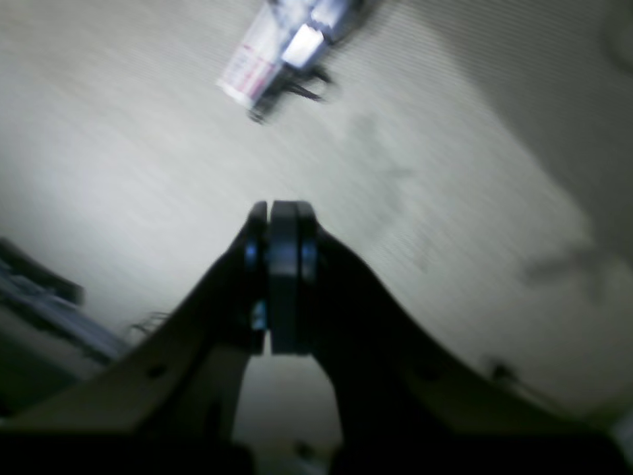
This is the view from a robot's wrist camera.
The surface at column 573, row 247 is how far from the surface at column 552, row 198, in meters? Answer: 0.036 m
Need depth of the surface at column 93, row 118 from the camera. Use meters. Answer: 0.254 m
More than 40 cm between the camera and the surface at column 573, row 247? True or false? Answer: False
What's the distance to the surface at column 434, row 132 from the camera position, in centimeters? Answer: 24.0 cm
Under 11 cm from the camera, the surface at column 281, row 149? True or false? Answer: False
